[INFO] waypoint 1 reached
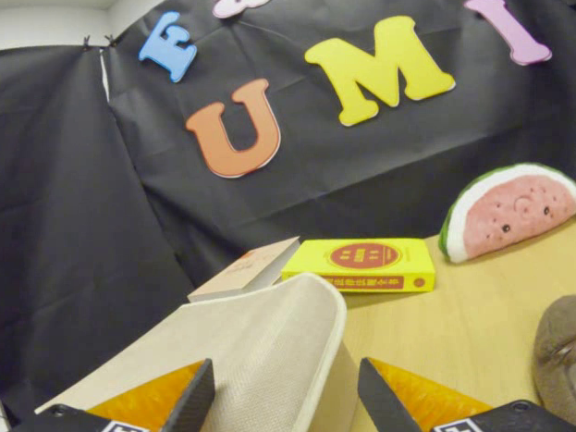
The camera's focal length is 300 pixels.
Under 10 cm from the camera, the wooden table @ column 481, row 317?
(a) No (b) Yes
a
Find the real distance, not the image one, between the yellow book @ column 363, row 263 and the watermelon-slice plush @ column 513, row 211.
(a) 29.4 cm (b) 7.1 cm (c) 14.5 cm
a
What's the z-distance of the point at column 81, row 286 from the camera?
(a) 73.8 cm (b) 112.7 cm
a
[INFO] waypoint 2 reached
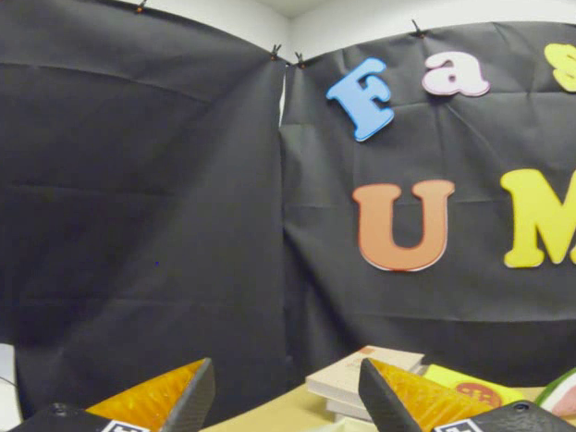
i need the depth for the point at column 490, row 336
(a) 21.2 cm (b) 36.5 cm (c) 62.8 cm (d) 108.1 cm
c
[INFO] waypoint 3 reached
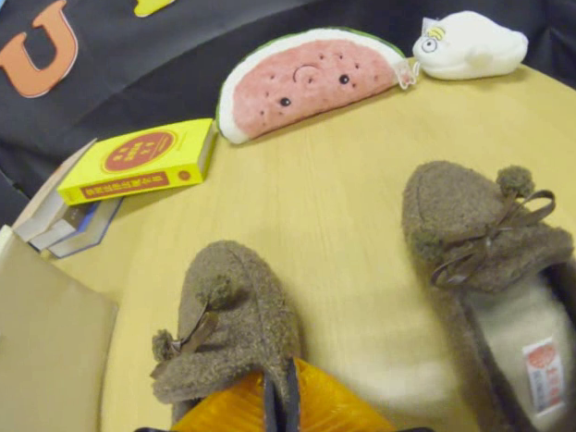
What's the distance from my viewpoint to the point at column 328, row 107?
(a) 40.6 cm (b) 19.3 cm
a
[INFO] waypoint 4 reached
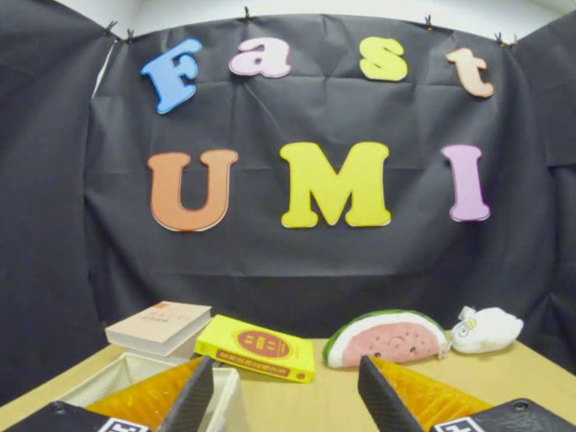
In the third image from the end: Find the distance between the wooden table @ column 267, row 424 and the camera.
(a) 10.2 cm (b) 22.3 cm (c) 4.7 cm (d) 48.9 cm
d
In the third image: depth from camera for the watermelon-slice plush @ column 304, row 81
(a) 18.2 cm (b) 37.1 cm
b
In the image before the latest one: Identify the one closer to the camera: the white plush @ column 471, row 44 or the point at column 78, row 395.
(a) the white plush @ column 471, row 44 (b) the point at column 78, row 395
b
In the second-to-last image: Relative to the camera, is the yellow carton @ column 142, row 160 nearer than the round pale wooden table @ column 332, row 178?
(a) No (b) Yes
a
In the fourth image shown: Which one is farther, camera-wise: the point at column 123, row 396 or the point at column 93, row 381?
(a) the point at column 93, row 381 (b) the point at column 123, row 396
a
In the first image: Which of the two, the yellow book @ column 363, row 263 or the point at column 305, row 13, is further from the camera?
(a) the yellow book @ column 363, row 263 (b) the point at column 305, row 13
b
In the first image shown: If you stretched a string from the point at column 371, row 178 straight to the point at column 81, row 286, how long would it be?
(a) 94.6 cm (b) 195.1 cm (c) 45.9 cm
a
